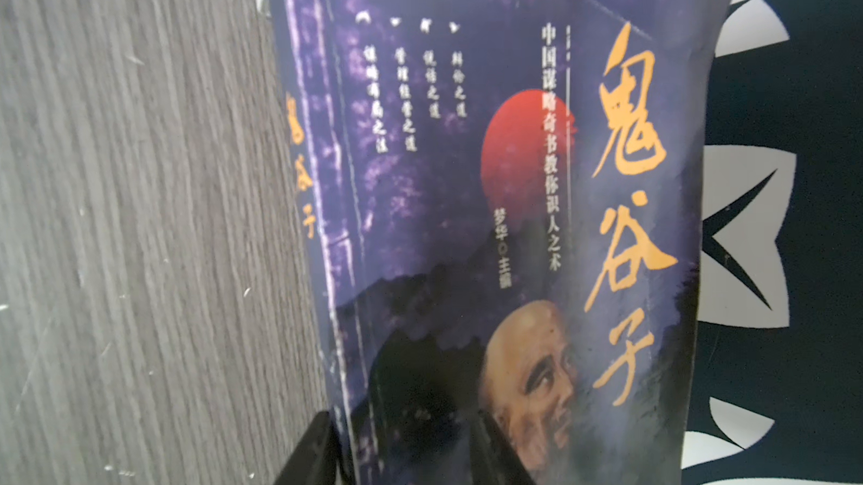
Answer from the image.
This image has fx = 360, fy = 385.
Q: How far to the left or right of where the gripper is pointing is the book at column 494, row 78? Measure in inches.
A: right: 0.9
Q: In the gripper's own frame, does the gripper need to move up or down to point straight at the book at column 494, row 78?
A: up
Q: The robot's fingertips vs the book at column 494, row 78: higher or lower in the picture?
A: lower
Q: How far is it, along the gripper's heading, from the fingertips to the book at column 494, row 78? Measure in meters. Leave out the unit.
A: 0.040
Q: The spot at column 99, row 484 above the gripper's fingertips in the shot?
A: no
